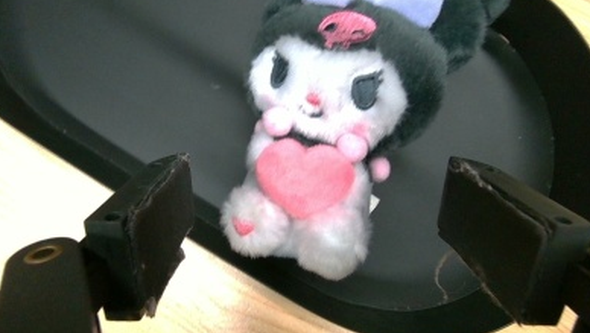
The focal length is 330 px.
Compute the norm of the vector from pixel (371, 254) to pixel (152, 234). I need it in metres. 0.110 m
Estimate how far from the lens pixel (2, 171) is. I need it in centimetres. 15.6 cm
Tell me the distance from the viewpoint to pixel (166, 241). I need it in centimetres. 8.1 cm
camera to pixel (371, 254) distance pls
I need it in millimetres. 156 mm
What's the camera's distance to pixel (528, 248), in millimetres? 67 mm
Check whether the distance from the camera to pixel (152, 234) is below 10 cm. yes
